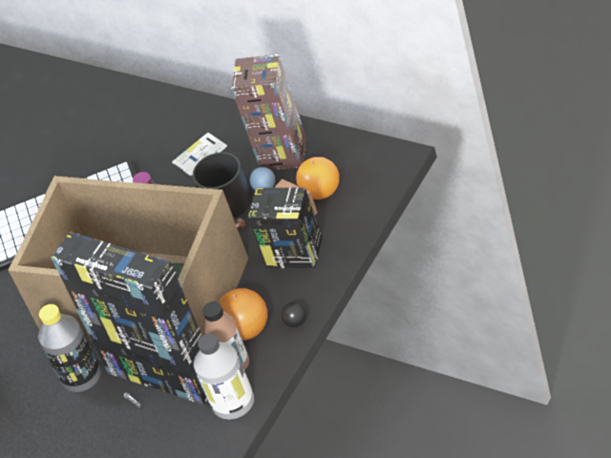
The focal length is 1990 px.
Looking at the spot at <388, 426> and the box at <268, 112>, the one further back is the spot at <388, 426>.
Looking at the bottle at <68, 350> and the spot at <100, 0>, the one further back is the spot at <100, 0>.
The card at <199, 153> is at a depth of 3.45 m.
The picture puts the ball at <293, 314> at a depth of 3.12 m.
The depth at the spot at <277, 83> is 3.24 m.
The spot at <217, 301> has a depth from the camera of 3.03 m.
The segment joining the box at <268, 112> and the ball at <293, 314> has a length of 0.37 m.
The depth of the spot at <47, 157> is 3.53 m.
